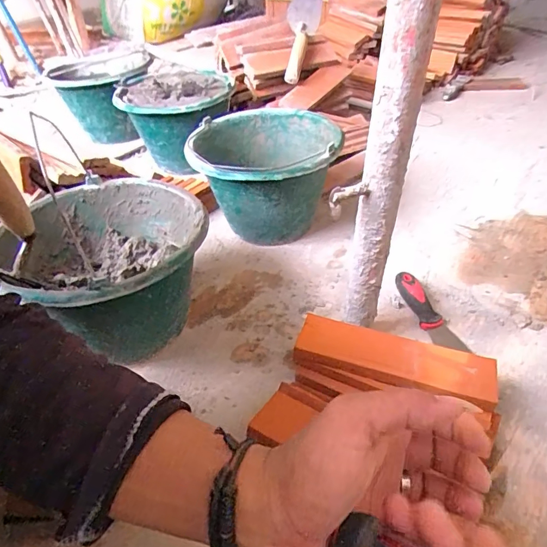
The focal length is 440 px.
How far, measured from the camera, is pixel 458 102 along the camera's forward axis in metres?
1.271

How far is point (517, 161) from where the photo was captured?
994mm

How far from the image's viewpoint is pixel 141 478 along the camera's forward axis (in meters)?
0.225

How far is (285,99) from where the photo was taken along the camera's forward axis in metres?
1.067

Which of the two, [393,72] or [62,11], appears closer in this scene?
[393,72]

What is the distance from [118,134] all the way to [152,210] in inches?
22.81

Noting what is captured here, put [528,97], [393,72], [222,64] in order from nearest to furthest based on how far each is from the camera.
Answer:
[393,72], [222,64], [528,97]

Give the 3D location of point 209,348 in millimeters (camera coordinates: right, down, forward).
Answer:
(-92, 108, 629)

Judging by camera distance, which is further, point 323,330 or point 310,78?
point 310,78

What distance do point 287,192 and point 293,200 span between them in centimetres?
3.2

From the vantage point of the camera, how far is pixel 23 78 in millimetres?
1674

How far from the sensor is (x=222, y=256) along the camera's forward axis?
0.789m

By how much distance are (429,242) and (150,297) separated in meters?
0.493

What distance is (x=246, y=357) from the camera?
0.610 m

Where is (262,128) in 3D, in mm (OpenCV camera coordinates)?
(-21, -287, 863)

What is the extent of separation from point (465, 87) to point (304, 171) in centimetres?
99.5

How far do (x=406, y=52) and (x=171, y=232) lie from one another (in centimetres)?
43.6

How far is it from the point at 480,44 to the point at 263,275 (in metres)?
1.217

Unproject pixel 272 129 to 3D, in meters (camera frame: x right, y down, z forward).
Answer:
(-0.001, -0.285, 0.866)

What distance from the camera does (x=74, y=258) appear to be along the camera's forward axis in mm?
674

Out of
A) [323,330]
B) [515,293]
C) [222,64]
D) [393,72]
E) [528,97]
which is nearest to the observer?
[393,72]

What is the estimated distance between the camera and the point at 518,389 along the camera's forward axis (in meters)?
0.535

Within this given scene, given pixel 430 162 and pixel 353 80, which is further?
pixel 353 80
